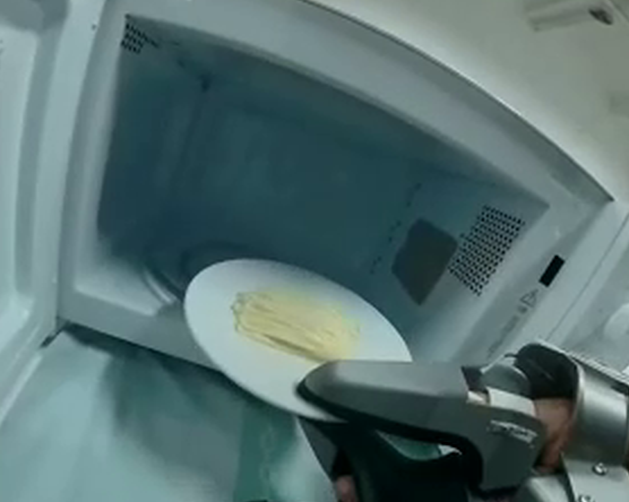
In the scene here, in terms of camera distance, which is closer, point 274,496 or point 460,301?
point 274,496

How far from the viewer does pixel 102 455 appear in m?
0.146

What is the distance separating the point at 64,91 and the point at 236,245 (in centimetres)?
28.8

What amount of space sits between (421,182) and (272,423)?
0.338 meters

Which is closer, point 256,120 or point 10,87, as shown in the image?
point 10,87

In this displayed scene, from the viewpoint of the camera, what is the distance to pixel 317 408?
15.1 cm

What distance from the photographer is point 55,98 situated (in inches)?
5.44

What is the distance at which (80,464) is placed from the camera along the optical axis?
0.438ft

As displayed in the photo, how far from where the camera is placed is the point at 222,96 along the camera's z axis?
416 mm

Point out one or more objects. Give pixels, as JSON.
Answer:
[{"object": "plate", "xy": [236, 358]}]

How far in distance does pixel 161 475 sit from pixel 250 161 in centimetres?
38.2

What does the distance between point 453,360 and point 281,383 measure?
155mm

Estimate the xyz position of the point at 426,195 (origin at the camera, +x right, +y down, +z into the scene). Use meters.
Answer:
(0.131, -0.067, 0.408)

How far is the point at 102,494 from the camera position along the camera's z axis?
127 mm

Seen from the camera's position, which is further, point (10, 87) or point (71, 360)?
point (71, 360)

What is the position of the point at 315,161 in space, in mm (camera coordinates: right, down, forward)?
(2, -117, 457)

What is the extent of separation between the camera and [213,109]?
1.379 feet

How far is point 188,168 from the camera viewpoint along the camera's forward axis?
42.7 cm
